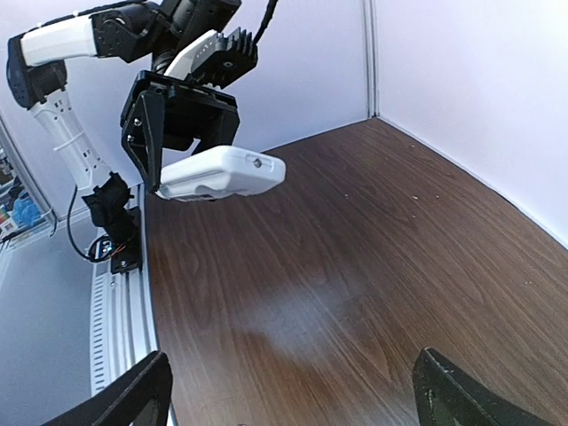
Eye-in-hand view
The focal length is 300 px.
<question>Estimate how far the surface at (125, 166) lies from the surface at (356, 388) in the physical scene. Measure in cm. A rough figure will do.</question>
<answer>Somewhere around 72cm.</answer>
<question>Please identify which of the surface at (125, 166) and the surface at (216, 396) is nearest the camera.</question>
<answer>The surface at (216, 396), I think.</answer>
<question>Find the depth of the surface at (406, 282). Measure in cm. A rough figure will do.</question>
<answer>I'd say 43cm.</answer>
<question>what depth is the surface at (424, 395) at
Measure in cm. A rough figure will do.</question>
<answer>Depth: 8cm.</answer>
